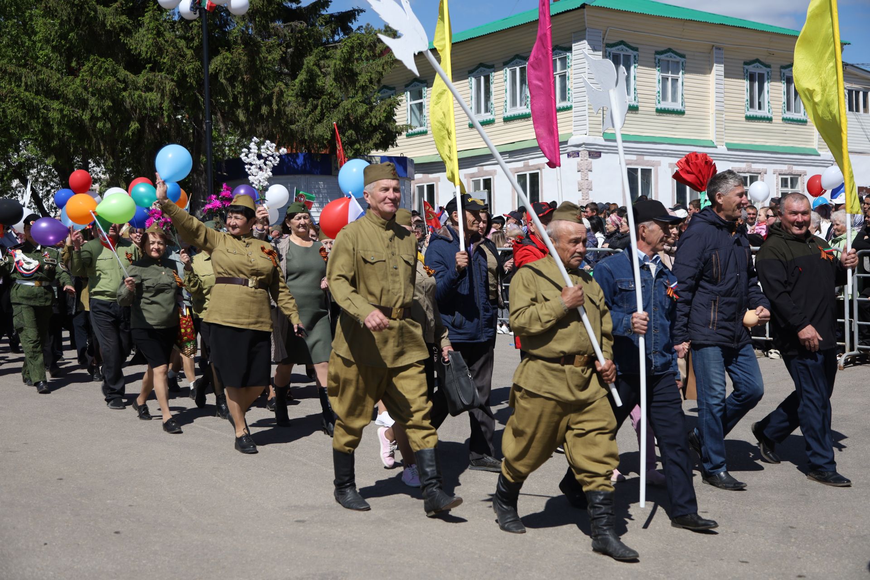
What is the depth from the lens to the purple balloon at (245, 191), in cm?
953.1
